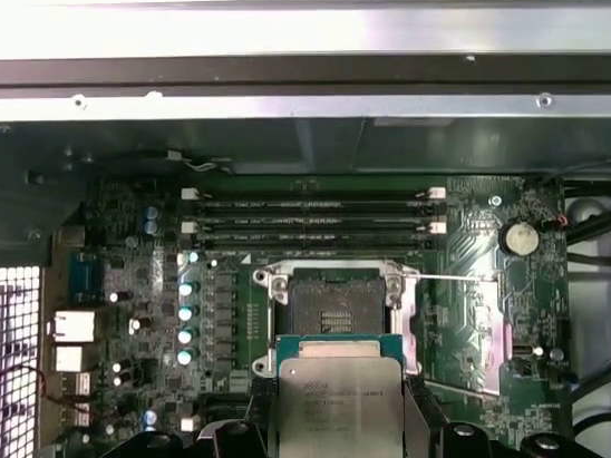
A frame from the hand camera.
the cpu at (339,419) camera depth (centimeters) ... 15.1
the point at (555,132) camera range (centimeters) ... 18.3
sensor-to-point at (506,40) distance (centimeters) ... 29.3
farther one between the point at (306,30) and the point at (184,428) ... point at (306,30)
